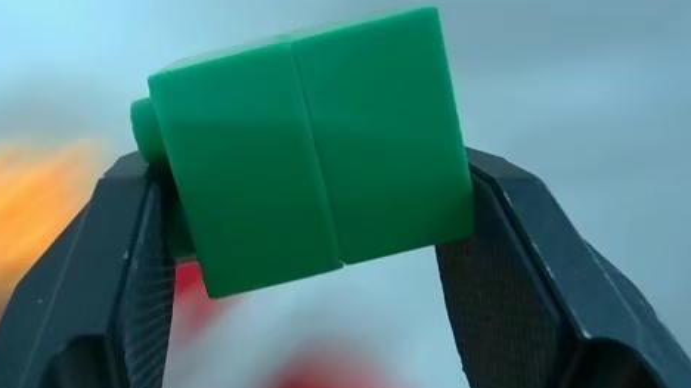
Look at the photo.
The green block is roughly 3.9 cm across.
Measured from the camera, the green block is 7.9 cm away.
